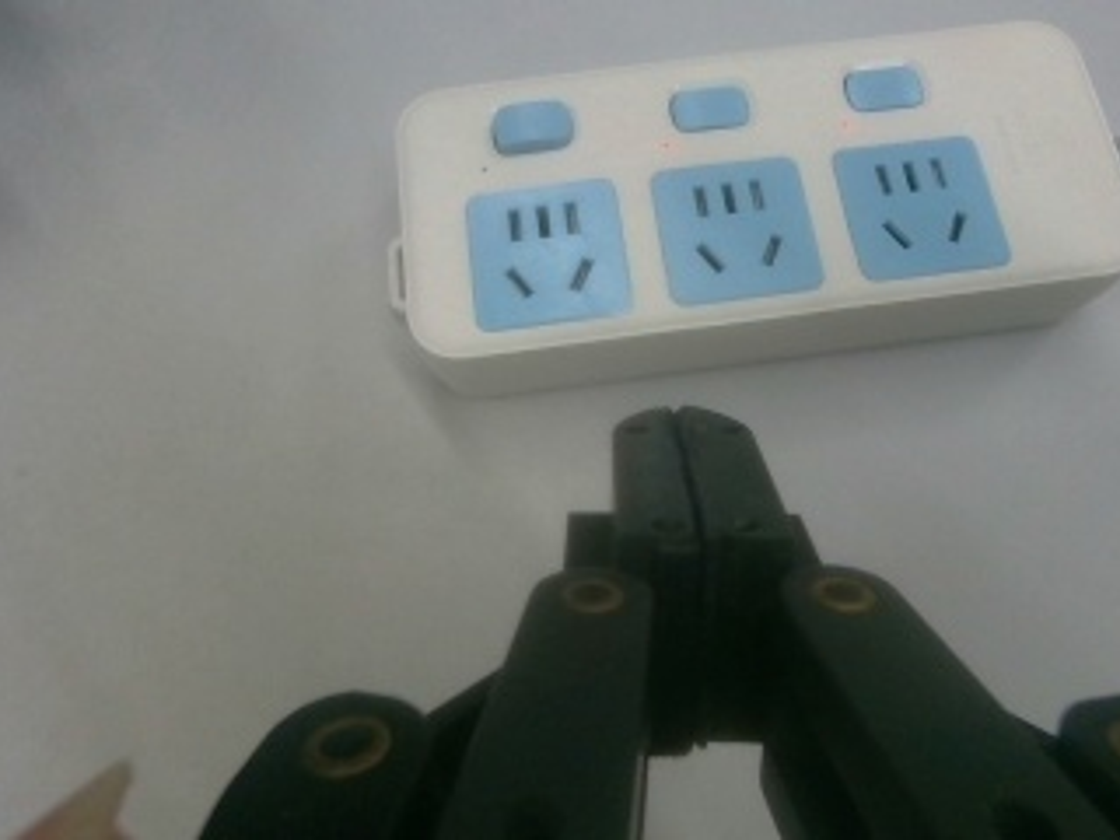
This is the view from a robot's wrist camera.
Q1. check: width of the white power strip < 12 centimetres? (yes/no)
A1. Yes

Q2. Looking at this picture, how long is the white power strip? Use a full sentence.
A2. At its longest, the white power strip measures roughly 16.8 centimetres.

Q3. what depth is the white power strip at
Use a full sentence.
A3. The image puts the white power strip at a depth of 17.2 centimetres.

